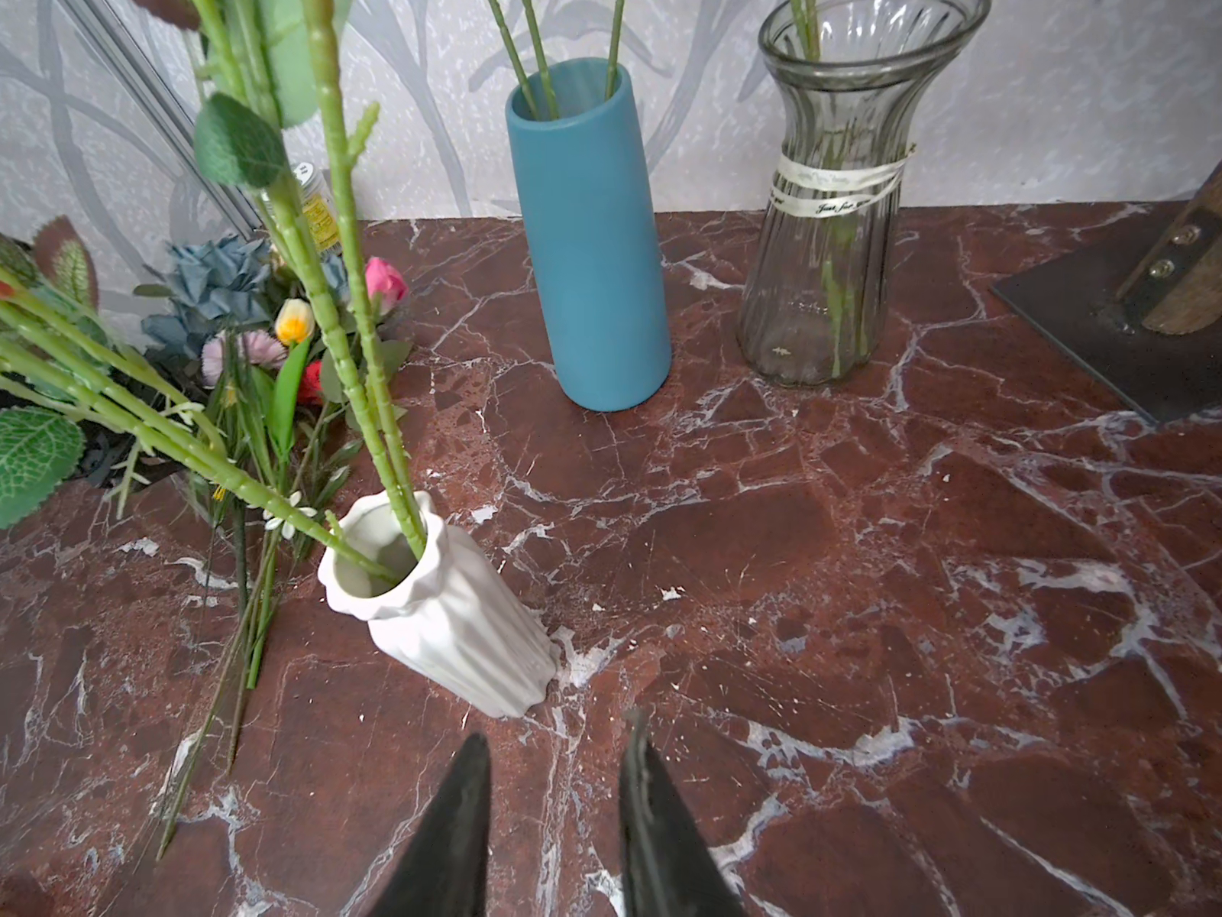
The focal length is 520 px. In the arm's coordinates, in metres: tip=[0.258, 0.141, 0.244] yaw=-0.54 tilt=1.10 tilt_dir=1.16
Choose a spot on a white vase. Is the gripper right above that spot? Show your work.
White vase: pixel (448, 622)
Where the gripper would land: (661, 827)
Offset right in the picture: about -0.068 m
Offset up in the picture: about 0.059 m
Picture right, in the arm's axes = (cos(yaw), sin(yaw)) = (cos(-0.54), sin(-0.54)) = (0.858, -0.514)
Picture up, in the arm's axes = (-sin(yaw), cos(yaw)) = (0.514, 0.858)
Move = offset right * picture right + offset up * picture up = -0.068 * (0.858, -0.514) + 0.059 * (0.514, 0.858) = (-0.028, 0.086) m
Goal = tip + move = (0.258, 0.141) + (-0.028, 0.086) = (0.230, 0.227) m
Length of the move = sqrt((-0.028)^2 + 0.086^2) = 0.090 m
Lined up (within 0.02 m)? 0.090 >= 0.02, so no
